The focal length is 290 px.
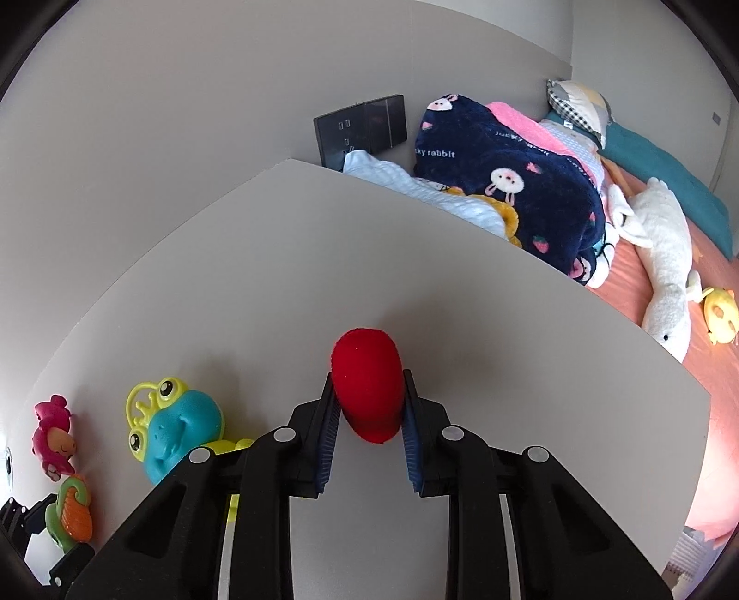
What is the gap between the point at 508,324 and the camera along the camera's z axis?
0.142 m

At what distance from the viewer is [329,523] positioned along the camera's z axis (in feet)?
0.307

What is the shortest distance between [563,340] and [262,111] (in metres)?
0.332

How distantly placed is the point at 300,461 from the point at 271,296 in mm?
117

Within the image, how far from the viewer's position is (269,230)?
209 millimetres

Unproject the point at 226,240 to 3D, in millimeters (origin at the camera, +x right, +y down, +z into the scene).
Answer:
(-118, -58, 209)

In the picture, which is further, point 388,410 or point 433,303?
point 433,303

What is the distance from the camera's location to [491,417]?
0.115 meters

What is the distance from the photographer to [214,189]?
24.7cm

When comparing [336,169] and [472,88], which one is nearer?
[336,169]

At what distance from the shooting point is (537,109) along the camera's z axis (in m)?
0.872

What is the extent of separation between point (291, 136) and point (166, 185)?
0.153 metres

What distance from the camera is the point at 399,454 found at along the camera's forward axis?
110 millimetres

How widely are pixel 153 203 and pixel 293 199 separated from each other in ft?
0.474

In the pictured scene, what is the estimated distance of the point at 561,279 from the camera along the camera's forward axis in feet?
0.514

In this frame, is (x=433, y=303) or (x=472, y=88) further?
(x=472, y=88)

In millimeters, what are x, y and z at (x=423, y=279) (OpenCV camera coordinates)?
(32, -18, 165)

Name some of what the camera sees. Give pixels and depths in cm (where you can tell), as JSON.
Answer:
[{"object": "dark blue rabbit blanket", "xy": [508, 185], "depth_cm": 28.9}, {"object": "black wall panel", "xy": [360, 129], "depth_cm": 33.5}, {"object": "white plush toy", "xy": [665, 259]}, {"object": "bed", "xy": [647, 286]}, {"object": "frog", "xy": [180, 429], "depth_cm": 9.3}, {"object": "red soft ball", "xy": [367, 388], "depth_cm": 9.8}]
